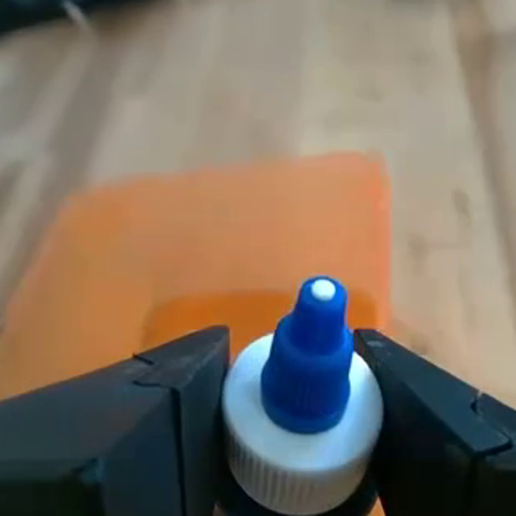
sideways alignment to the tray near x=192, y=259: 3.8 cm to the left
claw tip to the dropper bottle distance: 3.2 cm
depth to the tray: 26.1 cm
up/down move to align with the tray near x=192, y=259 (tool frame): 3.5 cm down
